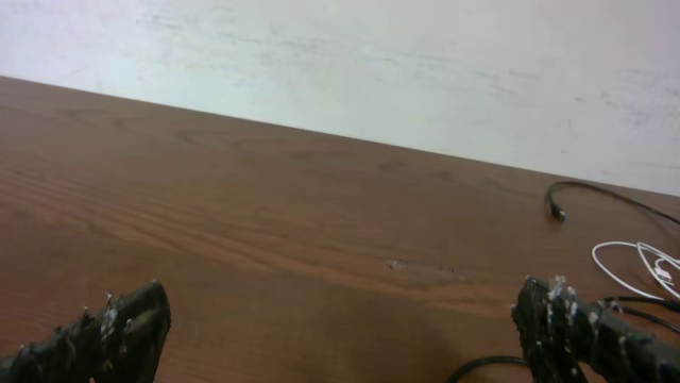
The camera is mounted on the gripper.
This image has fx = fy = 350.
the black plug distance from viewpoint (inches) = 18.9
